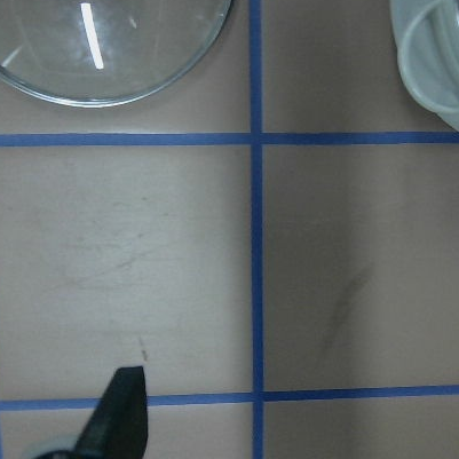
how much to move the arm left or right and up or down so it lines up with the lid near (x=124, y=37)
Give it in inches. left by 4.9 inches, then up by 5.9 inches
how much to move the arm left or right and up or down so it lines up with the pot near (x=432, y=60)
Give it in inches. right by 3.8 inches, then up by 4.7 inches
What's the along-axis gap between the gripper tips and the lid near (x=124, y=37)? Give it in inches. ~11.2 inches
